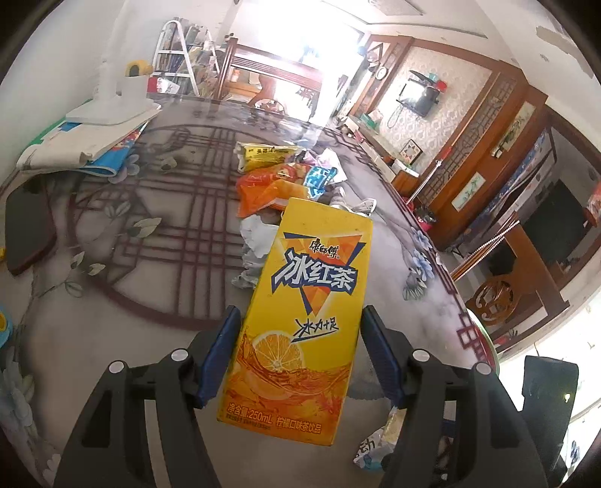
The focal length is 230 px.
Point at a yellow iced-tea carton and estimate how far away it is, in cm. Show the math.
Position in the image: (304, 307)
Edge pixels: (248, 307), (358, 336)
Span in the image = √((358 − 248)² + (336 − 307)²) = 114 px
Real span ≈ 5.4 cm
Depth = focal length × real span / span in the image = 230 × 5.4 / 114 = 10.9 cm
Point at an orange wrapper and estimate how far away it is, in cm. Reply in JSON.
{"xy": [262, 187], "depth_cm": 27.8}
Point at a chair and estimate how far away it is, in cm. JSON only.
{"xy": [492, 300], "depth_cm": 59.8}
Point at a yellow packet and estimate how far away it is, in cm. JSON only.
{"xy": [262, 155], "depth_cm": 34.1}
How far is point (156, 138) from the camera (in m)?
0.31
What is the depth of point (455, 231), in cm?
205.8
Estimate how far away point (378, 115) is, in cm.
322.1
